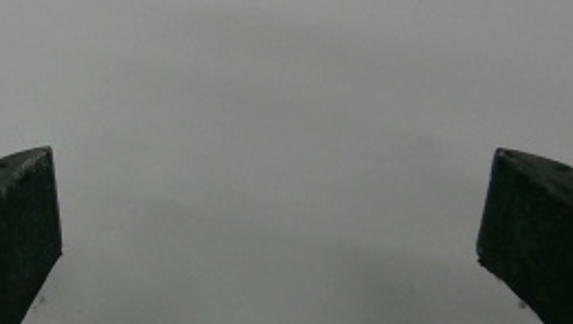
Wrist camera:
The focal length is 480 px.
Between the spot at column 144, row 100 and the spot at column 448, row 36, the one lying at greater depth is the spot at column 448, row 36.
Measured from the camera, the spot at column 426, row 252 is 133mm away.
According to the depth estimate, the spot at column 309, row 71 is 154mm from the camera.
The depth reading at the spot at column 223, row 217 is 127mm.
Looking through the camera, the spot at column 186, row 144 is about 135mm away.
